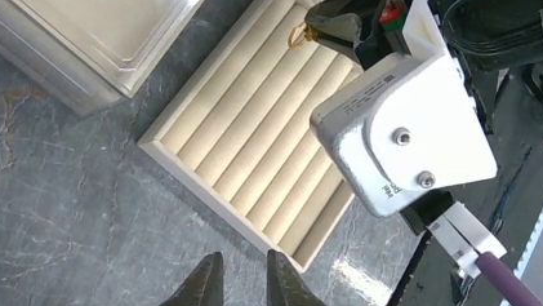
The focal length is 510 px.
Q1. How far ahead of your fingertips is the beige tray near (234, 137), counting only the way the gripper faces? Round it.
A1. About 6 in

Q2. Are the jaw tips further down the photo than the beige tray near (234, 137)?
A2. Yes

